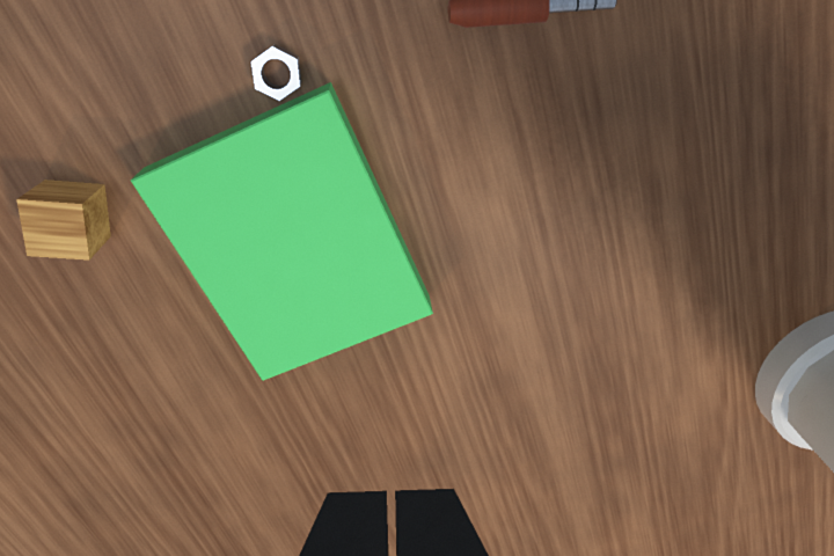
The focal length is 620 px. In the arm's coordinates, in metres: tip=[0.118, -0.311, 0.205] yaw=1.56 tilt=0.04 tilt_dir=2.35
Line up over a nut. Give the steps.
Nut: at (265, 83)
Spot straight below the gripper: (369, 123)
Offset right in the image ≈ -0.044 m
Offset up in the image ≈ 0.021 m
Image right, in the arm's axes = (cos(yaw), sin(yaw)) = (cos(1.56), sin(1.56)) = (0.011, 1.000)
Image up, in the arm's axes = (-sin(yaw), cos(yaw)) = (-1.000, 0.011)
Move = offset right × image right + offset up × image up = -0.044 × (0.011, 1.000) + 0.021 × (-1.000, 0.011) = (-0.021, -0.044) m
Target = tip + move = (0.118, -0.311) + (-0.021, -0.044) = (0.097, -0.355) m
Distance to move = √((-0.021)² + (-0.044)²) = 0.049 m
Lined up to begin with (within 0.02 m)? 0.049 ≥ 0.02, so no
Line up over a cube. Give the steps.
Cube: at (64, 219)
Spot straight below the gripper: (369, 123)
Offset right in the image ≈ -0.136 m
Offset up in the image ≈ -0.032 m
Image right, in the arm's axes = (cos(yaw), sin(yaw)) = (cos(1.56), sin(1.56)) = (0.011, 1.000)
Image up, in the arm's axes = (-sin(yaw), cos(yaw)) = (-1.000, 0.011)
Move = offset right × image right + offset up × image up = -0.136 × (0.011, 1.000) + (-0.032) × (-1.000, 0.011) = (0.031, -0.136) m
Target = tip + move = (0.118, -0.311) + (0.031, -0.136) = (0.149, -0.447) m
Distance to move = √(0.031² + (-0.136)²) = 0.139 m
Lined up to begin with (within 0.02 m)? 0.139 ≥ 0.02, so no
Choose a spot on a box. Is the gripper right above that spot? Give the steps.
Box: at (287, 233)
Spot straight below the gripper: (369, 123)
Offset right in the image ≈ -0.040 m
Offset up in the image ≈ -0.045 m
Image right, in the arm's axes = (cos(yaw), sin(yaw)) = (cos(1.56), sin(1.56)) = (0.011, 1.000)
Image up, in the arm's axes = (-sin(yaw), cos(yaw)) = (-1.000, 0.011)
Move = offset right × image right + offset up × image up = -0.040 × (0.011, 1.000) + (-0.045) × (-1.000, 0.011) = (0.045, -0.040) m
Target = tip + move = (0.118, -0.311) + (0.045, -0.040) = (0.163, -0.351) m
Distance to move = √(0.045² + (-0.040)²) = 0.060 m
Lined up (within 0.02 m)? 0.060 ≥ 0.02, so no
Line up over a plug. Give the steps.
Plug: at (516, 11)
Spot straight below the gripper: (369, 123)
Offset right in the image ≈ 0.061 m
Offset up in the image ≈ 0.048 m
Image right, in the arm's axes = (cos(yaw), sin(yaw)) = (cos(1.56), sin(1.56)) = (0.011, 1.000)
Image up, in the arm's axes = (-sin(yaw), cos(yaw)) = (-1.000, 0.011)
Move = offset right × image right + offset up × image up = 0.061 × (0.011, 1.000) + 0.048 × (-1.000, 0.011) = (-0.047, 0.062) m
Target = tip + move = (0.118, -0.311) + (-0.047, 0.062) = (0.071, -0.249) m
Distance to move = √((-0.047)² + 0.062²) = 0.078 m
Lined up to begin with (within 0.02 m)? 0.078 ≥ 0.02, so no
